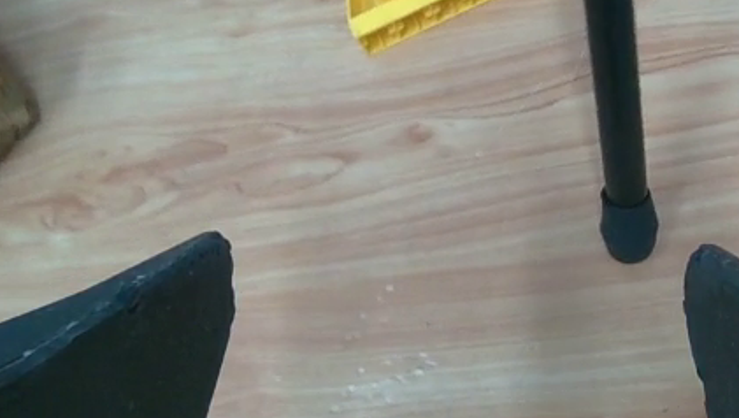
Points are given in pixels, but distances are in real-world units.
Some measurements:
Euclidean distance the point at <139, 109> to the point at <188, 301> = 219 mm
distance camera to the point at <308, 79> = 314 mm
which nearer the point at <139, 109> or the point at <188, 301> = the point at <188, 301>
